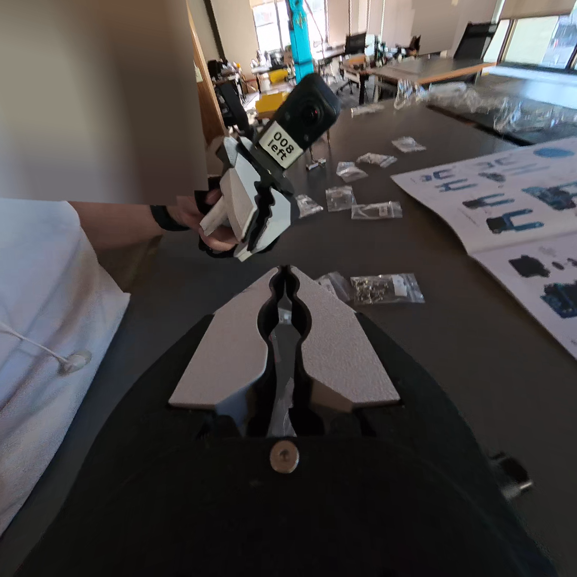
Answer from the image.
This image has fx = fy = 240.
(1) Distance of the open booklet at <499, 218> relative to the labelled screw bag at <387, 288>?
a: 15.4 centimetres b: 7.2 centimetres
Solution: a
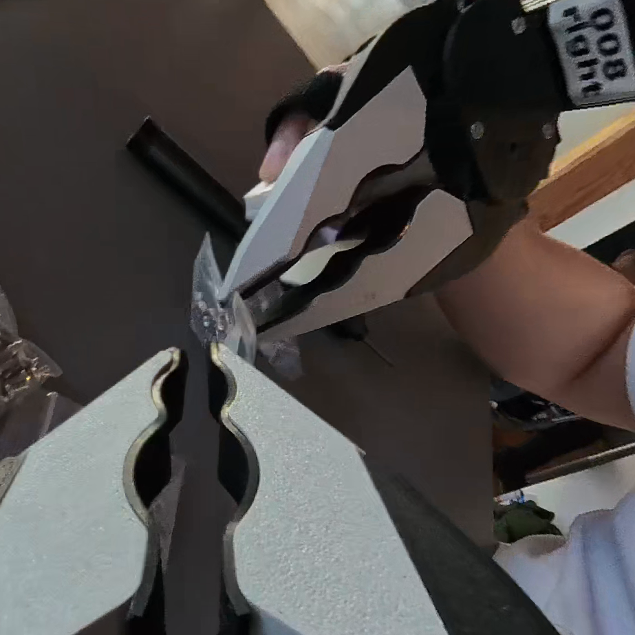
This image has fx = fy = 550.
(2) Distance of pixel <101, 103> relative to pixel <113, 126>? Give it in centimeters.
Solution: 1.2 centimetres.
